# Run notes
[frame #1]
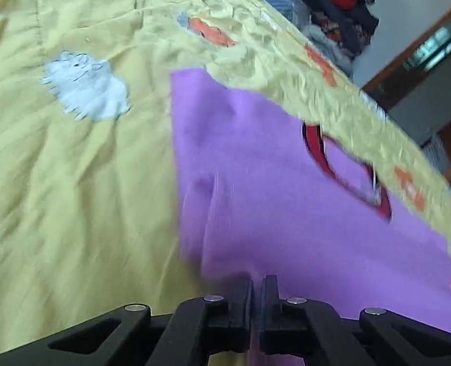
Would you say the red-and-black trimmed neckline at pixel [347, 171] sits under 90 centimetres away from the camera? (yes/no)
Yes.
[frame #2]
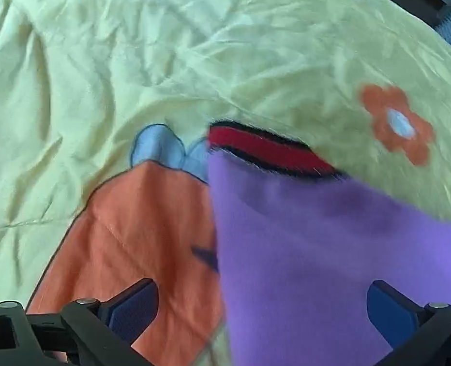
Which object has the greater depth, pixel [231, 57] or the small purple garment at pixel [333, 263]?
Pixel [231, 57].
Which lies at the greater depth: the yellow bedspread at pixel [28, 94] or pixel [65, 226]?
The yellow bedspread at pixel [28, 94].
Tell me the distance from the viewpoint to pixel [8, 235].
14.9 centimetres.
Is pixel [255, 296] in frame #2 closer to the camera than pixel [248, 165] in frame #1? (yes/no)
Yes.
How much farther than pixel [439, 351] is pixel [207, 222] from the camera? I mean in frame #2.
12.7 centimetres.
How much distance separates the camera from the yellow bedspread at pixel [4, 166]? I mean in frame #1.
15.2 centimetres.
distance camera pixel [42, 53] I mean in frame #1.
21.3 centimetres.
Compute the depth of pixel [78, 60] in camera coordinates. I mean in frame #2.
21.5 centimetres.
